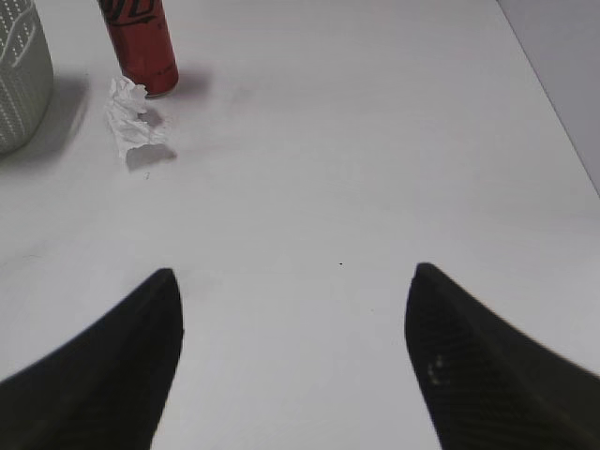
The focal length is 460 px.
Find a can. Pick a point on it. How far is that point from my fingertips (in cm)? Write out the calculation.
Where the fingertips would meet: pixel (297, 304), depth ~ 12.1 cm
Can: pixel (142, 42), depth ~ 47.8 cm
Ahead = object depth - fingertip depth = 47.8 - 12.1 = 35.7 cm
Right of the fingertips ~ -16.4 cm
Down from the fingertips ~ -19.6 cm
Total distance = sqrt(ahead**2 + right**2 + down**2) = sqrt(35.7**2 + (-16.4)**2 + (-19.6)**2) = 43.9 cm
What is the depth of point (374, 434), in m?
0.30
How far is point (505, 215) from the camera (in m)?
0.41
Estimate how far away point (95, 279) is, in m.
0.37
